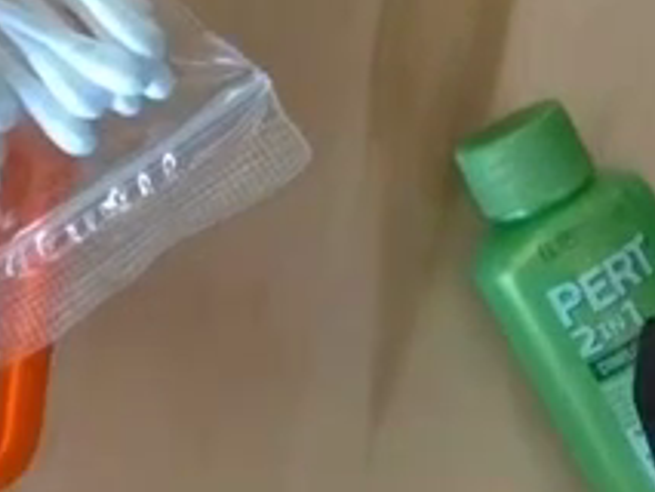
Q1. Tell me the distance from the camera to point (287, 447). I need it in cm.
A1. 20.5

Q2. Say the depth of point (229, 219). I need it in cm.
A2. 20.0

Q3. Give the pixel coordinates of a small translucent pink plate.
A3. not found

